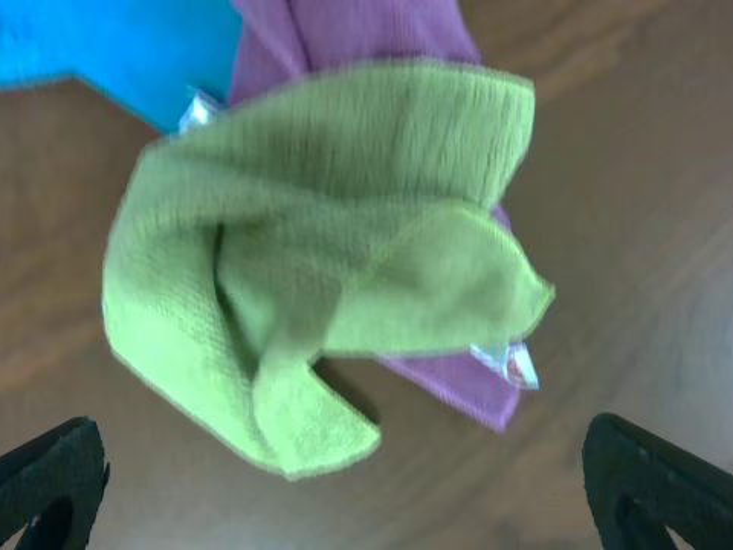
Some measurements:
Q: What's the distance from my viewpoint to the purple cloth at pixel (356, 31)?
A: around 208 millimeters
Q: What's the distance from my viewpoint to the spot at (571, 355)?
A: around 277 millimeters
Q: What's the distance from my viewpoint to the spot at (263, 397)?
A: around 205 millimeters
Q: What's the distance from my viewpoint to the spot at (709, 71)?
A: around 327 millimeters
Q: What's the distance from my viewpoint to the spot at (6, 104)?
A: around 261 millimeters
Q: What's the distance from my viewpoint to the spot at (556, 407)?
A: around 270 millimeters
